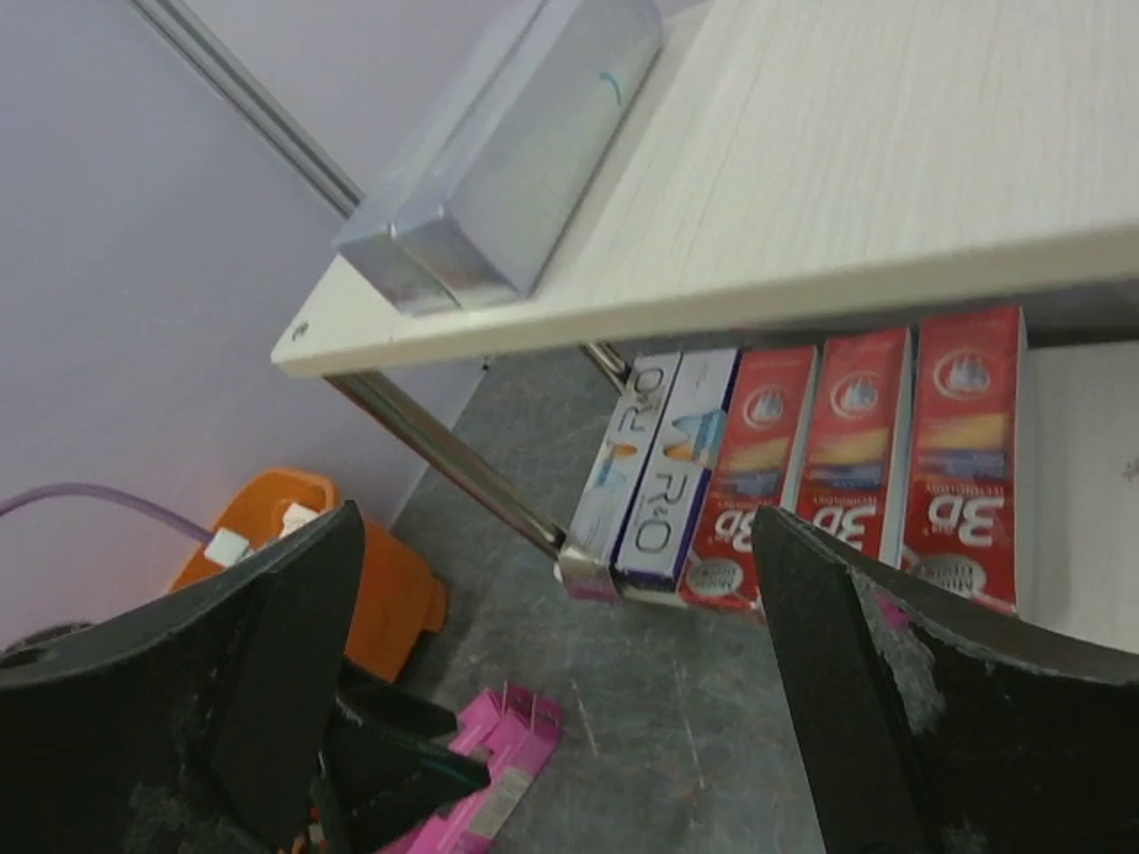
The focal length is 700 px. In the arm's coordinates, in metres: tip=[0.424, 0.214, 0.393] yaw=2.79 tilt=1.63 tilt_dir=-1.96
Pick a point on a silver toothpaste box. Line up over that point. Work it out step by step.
Silver toothpaste box: pixel (465, 217)
Going straight down, the gripper lands at: (618, 583)
Offset right in the image ≈ -0.026 m
Offset up in the image ≈ 0.132 m
Image right, in the arm's axes = (cos(yaw), sin(yaw)) = (cos(2.79), sin(2.79)) = (-0.939, 0.344)
Image up, in the arm's axes = (-sin(yaw), cos(yaw)) = (-0.344, -0.939)
Move = offset right × image right + offset up × image up = -0.026 × (-0.939, 0.344) + 0.132 × (-0.344, -0.939) = (-0.021, -0.133) m
New position = tip + move = (0.424, 0.214) + (-0.021, -0.133) = (0.403, 0.081) m
Distance to move = √((-0.021)² + (-0.133)²) = 0.135 m
Lined up already (within 0.02 m)? 0.135 ≥ 0.02, so no
